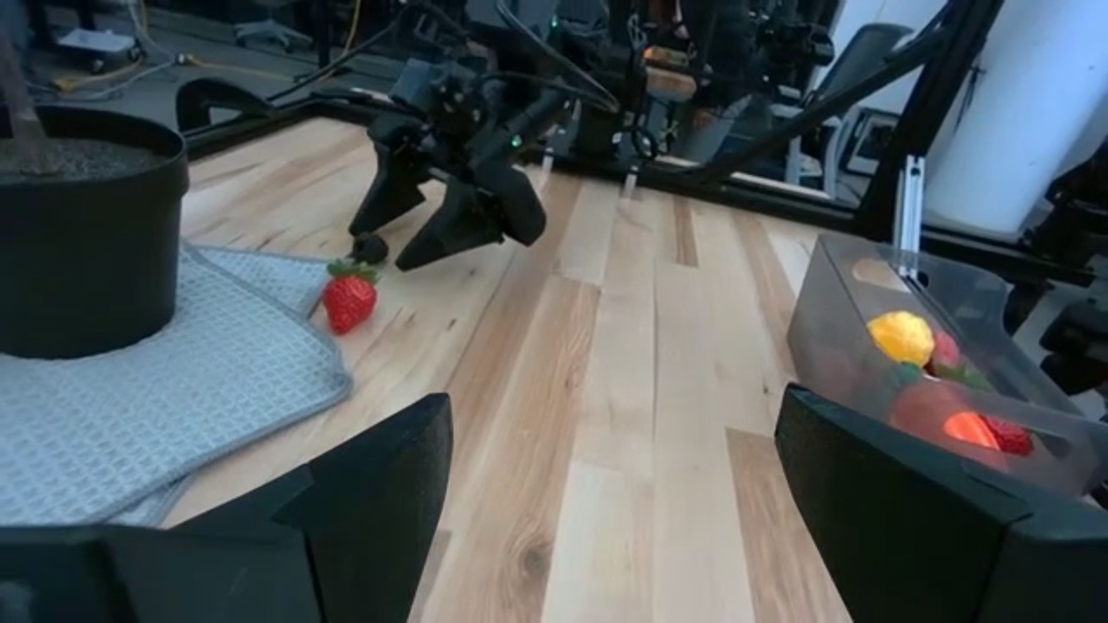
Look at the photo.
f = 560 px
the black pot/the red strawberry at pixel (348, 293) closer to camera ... The black pot.
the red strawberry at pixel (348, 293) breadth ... 3.3 centimeters.
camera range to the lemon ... 38.8 centimeters.
